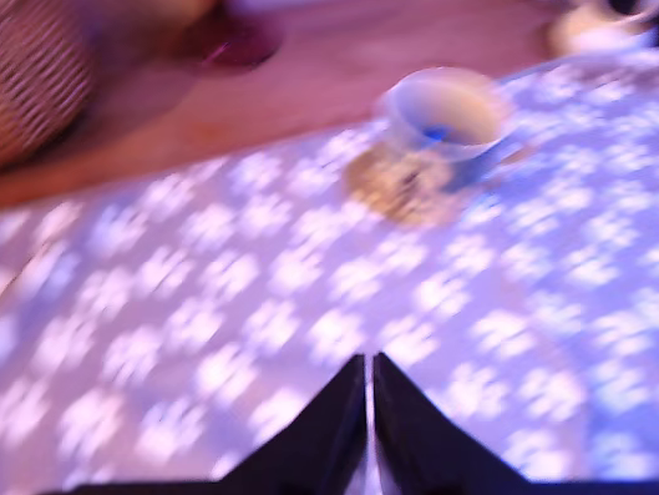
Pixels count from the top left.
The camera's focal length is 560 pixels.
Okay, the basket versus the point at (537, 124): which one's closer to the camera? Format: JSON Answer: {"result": "basket"}
